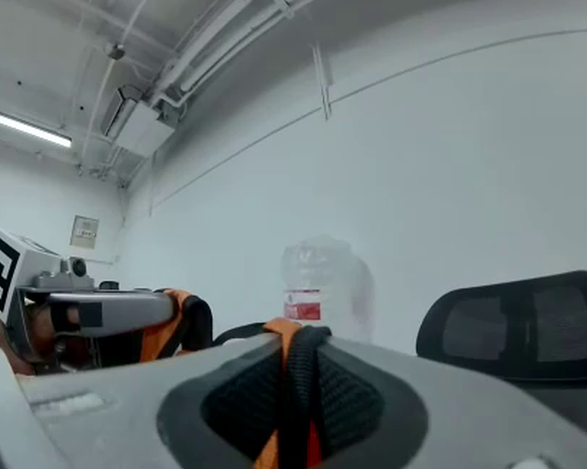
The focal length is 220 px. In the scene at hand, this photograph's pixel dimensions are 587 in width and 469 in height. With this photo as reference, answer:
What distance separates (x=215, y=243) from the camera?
5.101ft

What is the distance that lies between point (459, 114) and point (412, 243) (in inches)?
23.65

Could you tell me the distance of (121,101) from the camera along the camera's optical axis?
1.70m

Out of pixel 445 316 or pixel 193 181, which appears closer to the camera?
pixel 445 316

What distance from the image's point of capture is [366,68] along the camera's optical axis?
1034 mm

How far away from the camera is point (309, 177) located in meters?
1.14

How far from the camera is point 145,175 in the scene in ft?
10.48

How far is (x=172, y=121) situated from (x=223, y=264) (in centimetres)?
199.6

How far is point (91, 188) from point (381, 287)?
210.66 inches

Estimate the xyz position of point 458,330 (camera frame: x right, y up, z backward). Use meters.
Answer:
(0.327, -0.194, -0.354)

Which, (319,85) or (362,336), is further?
(319,85)

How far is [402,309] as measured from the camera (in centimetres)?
75.1

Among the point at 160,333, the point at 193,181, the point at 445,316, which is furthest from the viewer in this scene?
the point at 193,181

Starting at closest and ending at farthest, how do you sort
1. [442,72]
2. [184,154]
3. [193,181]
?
[442,72] → [193,181] → [184,154]

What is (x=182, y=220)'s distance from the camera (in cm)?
197.2

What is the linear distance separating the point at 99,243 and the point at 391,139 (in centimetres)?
514.2

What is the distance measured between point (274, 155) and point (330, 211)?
594mm

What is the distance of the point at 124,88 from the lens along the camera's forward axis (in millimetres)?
1677

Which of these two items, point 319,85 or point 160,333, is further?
point 319,85

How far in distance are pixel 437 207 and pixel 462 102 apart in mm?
503

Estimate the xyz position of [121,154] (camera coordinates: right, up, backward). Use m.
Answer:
(-2.954, 1.354, -2.999)

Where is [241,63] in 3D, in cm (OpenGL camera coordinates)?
(-55.7, 183.9, -193.0)

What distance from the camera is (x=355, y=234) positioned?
0.93 meters
